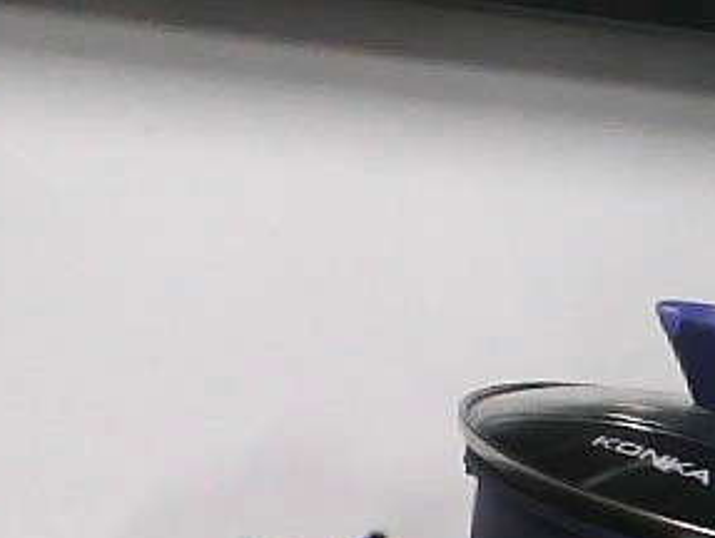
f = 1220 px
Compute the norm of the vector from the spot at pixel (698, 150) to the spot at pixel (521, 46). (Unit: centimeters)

11.7 cm

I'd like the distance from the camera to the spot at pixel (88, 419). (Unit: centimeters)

58.5 cm

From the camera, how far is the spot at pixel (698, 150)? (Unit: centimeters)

65.9 cm

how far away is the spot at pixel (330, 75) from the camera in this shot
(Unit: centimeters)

59.3 cm

